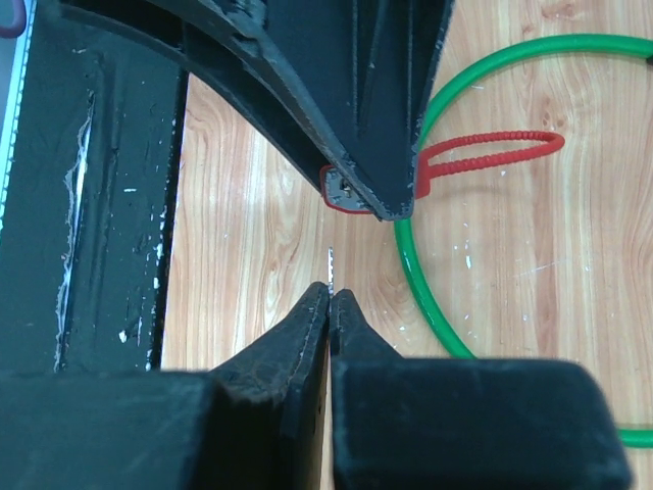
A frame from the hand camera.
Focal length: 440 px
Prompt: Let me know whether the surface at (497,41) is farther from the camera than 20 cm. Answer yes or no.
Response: Yes

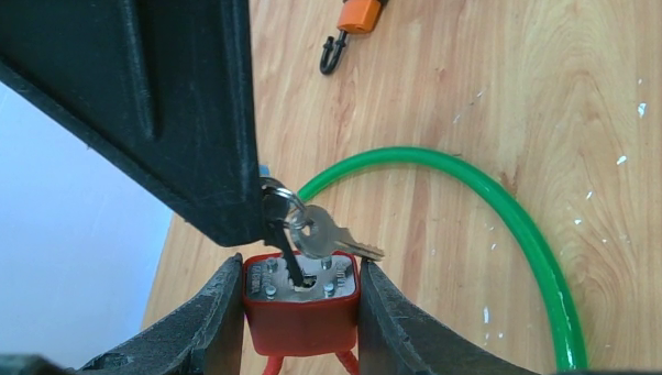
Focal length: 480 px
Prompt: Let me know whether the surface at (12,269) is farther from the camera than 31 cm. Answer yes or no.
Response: Yes

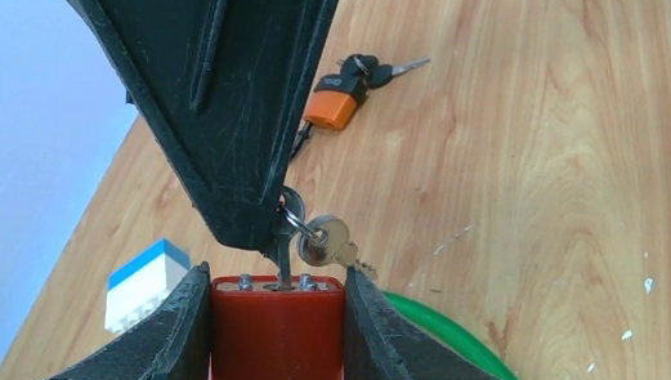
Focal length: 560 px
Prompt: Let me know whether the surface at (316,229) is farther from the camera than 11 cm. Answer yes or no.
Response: Yes

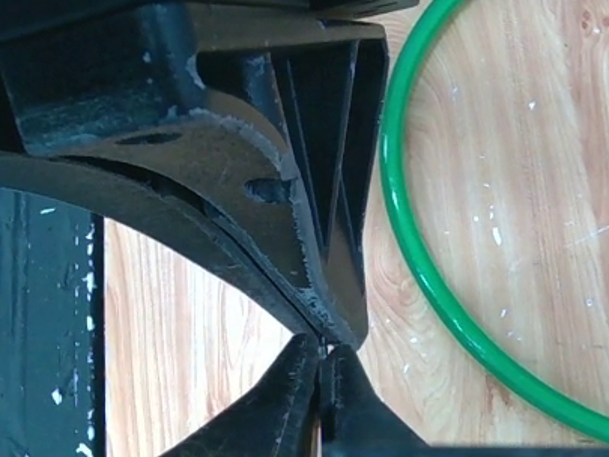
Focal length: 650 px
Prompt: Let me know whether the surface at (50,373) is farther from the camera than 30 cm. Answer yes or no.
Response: Yes

